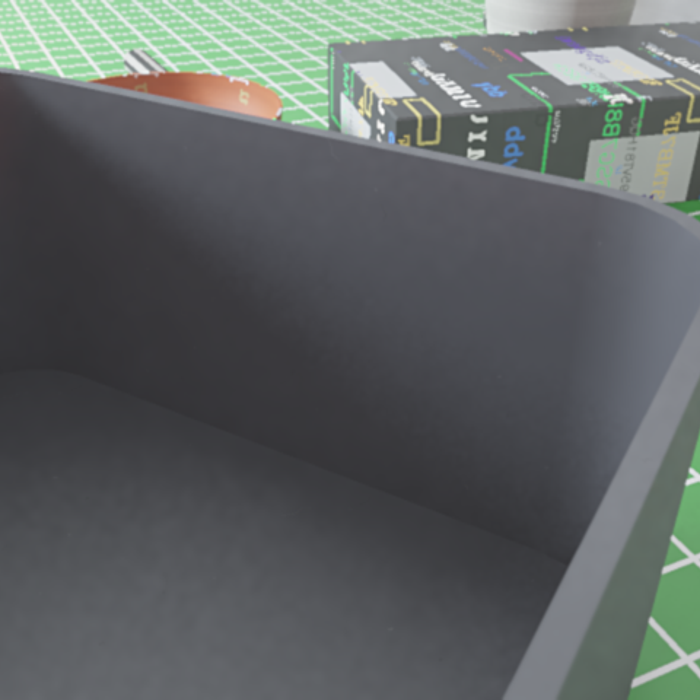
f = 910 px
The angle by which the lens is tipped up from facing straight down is 57°.
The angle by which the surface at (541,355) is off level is 90°.
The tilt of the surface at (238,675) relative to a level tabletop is 0°.
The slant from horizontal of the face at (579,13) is 81°.
